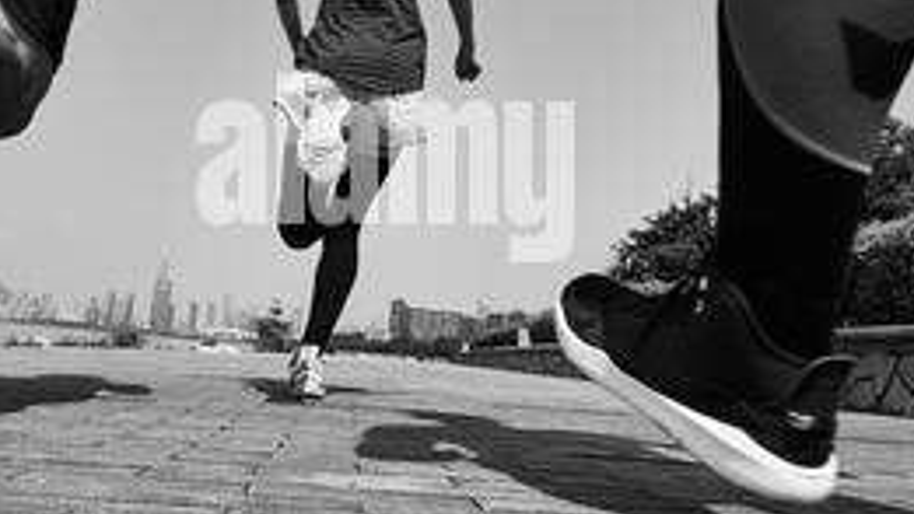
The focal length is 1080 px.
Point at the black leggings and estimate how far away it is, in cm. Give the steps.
Location: (334, 246)
Endpoints: (309, 344), (355, 162)
Size in the image = √((355 − 309)² + (344 − 162)²) = 188 px
Physical size ≈ 48.6 cm
Distance = focal length × physical size / size in the image = 1080 × 48.6 / 188 = 279.2 cm
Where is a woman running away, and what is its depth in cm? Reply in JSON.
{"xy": [355, 50], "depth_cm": 287.0}
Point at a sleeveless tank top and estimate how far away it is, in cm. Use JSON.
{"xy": [369, 19], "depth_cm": 291.1}
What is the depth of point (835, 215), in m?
1.198
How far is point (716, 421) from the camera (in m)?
1.197
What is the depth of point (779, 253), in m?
1.210
